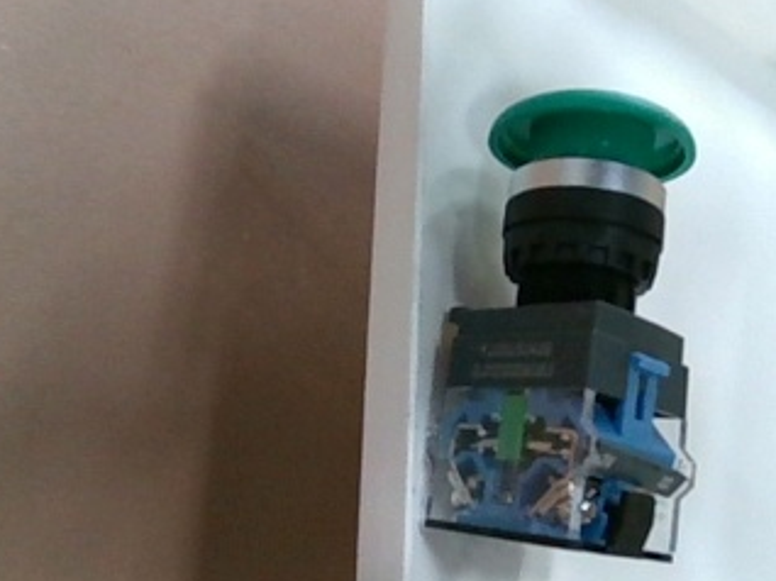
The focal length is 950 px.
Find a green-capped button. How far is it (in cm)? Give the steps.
Location: (577, 123)
Edge pixels: (495, 123), (694, 139)
Apparent span = √((694 - 495)² + (139 - 123)²) = 200 px
True span ≈ 3.9 cm
Distance = focal length × true span / apparent span = 950 × 3.9 / 200 = 18.5 cm
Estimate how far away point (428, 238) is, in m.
0.188
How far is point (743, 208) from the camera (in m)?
0.257
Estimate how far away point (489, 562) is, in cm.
18.0
